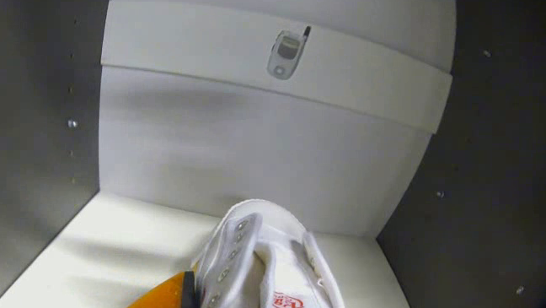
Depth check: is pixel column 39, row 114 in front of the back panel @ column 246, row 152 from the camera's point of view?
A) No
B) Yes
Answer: B
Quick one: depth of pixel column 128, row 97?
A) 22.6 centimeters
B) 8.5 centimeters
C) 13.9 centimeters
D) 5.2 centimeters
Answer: A
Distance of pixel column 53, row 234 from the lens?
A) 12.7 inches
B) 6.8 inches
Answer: B
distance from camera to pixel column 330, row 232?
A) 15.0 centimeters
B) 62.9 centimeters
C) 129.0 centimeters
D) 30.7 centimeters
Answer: D
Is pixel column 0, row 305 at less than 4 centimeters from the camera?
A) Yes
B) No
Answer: B
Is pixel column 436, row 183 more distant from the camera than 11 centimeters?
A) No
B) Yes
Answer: B
